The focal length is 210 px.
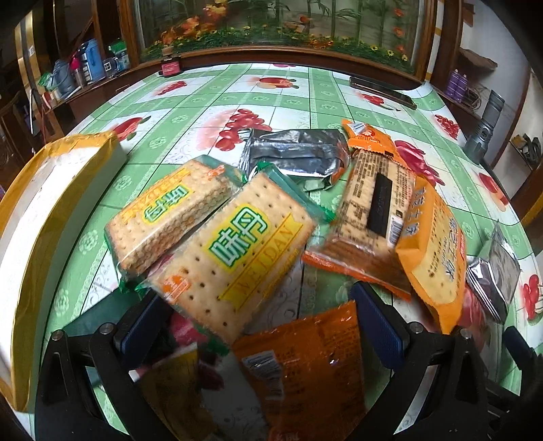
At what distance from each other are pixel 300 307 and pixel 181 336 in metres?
0.067

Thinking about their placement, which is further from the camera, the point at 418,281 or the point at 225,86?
the point at 225,86

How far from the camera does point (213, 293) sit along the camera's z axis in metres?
0.087

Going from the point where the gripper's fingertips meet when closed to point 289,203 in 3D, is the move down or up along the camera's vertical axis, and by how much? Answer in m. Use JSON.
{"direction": "up", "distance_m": 0.046}

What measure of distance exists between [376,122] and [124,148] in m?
0.340

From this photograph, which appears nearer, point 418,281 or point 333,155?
point 418,281

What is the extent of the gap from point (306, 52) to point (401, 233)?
46.67 inches

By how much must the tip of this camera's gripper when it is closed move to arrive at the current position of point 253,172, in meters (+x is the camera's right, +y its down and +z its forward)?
(-0.005, -0.070, 0.013)

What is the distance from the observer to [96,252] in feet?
0.406

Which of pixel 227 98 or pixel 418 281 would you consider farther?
pixel 227 98

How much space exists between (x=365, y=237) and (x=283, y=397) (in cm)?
9.4

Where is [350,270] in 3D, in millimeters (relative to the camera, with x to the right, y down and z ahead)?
(50, 27, 107)

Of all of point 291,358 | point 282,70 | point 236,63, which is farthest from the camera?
point 236,63

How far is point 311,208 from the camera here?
0.122 meters

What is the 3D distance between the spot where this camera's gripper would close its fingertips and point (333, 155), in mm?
104

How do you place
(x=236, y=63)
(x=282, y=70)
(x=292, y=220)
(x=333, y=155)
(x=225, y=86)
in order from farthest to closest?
(x=236, y=63) > (x=282, y=70) > (x=225, y=86) > (x=333, y=155) > (x=292, y=220)

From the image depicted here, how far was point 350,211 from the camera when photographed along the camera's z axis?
11.8 cm

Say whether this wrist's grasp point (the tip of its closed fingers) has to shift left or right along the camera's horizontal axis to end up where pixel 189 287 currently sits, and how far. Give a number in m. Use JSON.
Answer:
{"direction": "left", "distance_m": 0.031}

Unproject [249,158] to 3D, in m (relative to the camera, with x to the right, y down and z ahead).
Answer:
(-0.008, -0.045, 0.144)

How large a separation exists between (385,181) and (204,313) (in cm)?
14.7

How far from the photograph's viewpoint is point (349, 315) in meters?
0.088

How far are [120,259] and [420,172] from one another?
0.928 ft

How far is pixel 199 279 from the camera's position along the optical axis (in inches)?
3.41

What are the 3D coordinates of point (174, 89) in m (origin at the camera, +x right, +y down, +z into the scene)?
(-0.177, -0.272, 0.336)

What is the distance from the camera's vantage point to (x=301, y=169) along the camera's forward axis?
5.57 inches

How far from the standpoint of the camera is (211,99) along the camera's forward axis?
0.277 m

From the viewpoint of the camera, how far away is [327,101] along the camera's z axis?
0.895 feet
